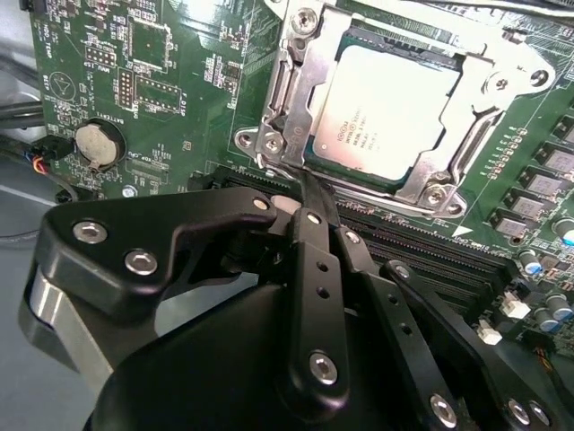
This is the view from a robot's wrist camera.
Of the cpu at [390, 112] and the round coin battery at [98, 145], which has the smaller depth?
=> The cpu
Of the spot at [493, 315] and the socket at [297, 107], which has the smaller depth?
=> The socket at [297, 107]
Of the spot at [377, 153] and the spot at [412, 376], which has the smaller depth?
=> The spot at [412, 376]
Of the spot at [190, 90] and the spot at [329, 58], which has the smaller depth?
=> The spot at [329, 58]
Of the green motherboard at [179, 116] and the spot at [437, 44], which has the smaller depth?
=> The spot at [437, 44]
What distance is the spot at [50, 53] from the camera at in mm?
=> About 150 mm
